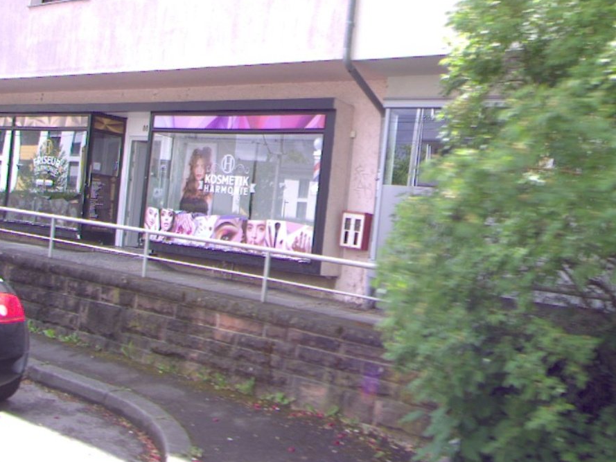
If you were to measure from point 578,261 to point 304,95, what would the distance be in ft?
27.8

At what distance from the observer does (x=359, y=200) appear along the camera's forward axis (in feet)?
31.9

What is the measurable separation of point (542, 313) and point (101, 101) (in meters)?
11.8

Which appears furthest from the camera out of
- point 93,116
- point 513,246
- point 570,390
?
point 93,116

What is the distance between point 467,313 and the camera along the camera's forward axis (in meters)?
3.01

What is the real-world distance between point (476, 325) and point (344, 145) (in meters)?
6.52

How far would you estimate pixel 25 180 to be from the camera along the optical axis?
18.2 metres

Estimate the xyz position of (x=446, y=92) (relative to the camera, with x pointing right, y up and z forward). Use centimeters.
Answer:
(101, 97, 491)

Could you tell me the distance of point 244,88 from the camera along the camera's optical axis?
36.8 ft

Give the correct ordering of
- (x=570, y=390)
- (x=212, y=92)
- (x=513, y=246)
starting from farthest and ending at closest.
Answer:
(x=212, y=92) → (x=570, y=390) → (x=513, y=246)

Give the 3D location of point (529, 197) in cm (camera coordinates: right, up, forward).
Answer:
(70, 10, 211)

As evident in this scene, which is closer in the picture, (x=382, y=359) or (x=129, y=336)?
(x=382, y=359)

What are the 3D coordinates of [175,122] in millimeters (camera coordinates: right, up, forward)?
(-2112, 1686, 11556)

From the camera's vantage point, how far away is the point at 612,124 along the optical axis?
2424mm

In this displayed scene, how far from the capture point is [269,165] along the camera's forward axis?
11111 millimetres

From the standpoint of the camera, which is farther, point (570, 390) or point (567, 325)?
point (570, 390)

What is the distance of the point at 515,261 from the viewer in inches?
109

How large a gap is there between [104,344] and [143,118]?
7.02m

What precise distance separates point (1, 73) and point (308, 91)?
6540 millimetres

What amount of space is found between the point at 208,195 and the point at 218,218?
1193 millimetres

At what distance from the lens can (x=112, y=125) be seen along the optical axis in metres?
13.2

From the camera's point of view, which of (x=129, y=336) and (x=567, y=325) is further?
(x=129, y=336)

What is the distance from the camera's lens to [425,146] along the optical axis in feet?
29.9
